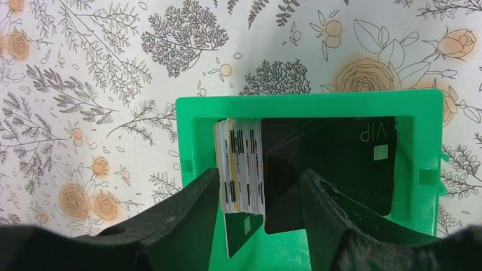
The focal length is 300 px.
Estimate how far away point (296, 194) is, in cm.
16.1
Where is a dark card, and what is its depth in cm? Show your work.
Location: (340, 146)
Endpoints: (264, 176), (393, 174)
Size in pixels = √((393 − 264)² + (176 − 174)²) = 129 px
Physical size ≈ 7.3 cm
Distance = focal length × physical size ÷ size in pixels = 300 × 7.3 ÷ 129 = 17.0 cm
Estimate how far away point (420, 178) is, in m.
0.123
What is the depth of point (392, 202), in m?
0.168
